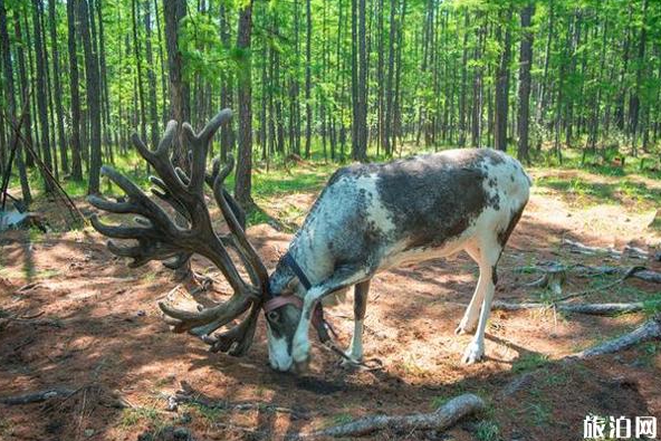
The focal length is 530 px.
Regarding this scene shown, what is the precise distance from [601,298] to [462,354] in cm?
241

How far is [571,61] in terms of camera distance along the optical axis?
87.1 feet

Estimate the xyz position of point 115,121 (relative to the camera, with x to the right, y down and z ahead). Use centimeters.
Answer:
(-1956, -904, 4862)

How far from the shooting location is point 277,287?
510cm

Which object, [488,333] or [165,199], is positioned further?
[488,333]

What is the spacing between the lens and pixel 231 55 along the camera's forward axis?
7.56 m

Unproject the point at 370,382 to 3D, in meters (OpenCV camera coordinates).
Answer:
(0.39, 1.59, 5.25)

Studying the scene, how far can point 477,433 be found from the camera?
371 centimetres

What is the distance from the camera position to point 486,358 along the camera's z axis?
19.0ft

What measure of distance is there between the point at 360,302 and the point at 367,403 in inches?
52.8

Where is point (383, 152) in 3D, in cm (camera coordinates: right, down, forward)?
(352, -452, 3551)

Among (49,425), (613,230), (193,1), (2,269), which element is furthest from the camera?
(193,1)

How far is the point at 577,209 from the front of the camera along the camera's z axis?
47.2 ft

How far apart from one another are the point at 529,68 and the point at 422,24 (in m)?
23.6

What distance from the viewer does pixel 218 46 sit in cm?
802

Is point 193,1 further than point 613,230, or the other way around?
point 193,1

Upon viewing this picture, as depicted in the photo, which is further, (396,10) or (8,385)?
(396,10)

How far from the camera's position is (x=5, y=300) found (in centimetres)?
664

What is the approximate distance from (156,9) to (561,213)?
18247mm

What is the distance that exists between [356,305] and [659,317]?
2951 millimetres

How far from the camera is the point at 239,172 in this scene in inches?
517

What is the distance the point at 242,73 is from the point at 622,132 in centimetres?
2794

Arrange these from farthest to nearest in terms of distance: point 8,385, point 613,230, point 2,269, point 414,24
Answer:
point 414,24, point 613,230, point 2,269, point 8,385
